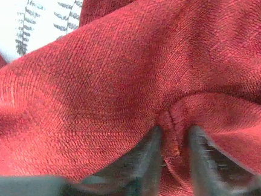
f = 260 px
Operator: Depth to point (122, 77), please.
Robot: About 11 centimetres
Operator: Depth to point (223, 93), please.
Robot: About 12 centimetres
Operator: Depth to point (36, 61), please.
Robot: About 10 centimetres
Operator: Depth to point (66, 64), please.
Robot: About 10 centimetres
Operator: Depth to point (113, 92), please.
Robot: About 12 centimetres
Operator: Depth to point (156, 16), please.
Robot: About 10 centimetres
